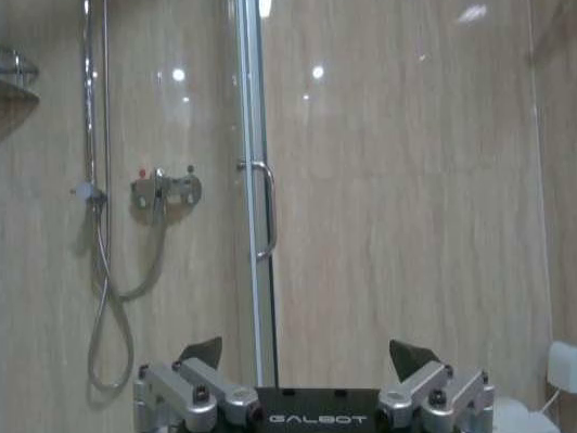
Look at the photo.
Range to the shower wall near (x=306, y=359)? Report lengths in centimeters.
112.1 centimeters from the camera.
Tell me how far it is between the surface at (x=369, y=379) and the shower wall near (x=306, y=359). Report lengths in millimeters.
My estimate is 218 millimeters.
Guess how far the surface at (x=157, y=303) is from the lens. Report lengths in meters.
Its depth is about 1.054 meters.
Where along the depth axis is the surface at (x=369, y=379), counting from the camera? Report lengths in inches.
Roughly 45.2 inches.
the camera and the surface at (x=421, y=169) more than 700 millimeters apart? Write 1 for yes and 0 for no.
1
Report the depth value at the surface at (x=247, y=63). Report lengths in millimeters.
It's 749 millimeters away.
